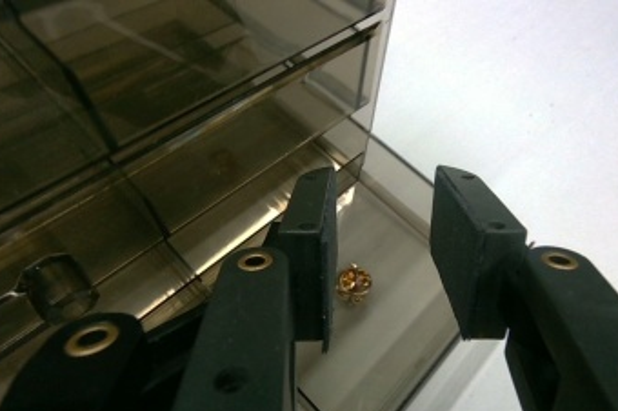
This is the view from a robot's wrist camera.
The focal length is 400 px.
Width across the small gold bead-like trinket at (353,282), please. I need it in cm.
approx. 1.2 cm
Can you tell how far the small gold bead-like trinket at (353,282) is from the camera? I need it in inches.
approx. 5.3 in
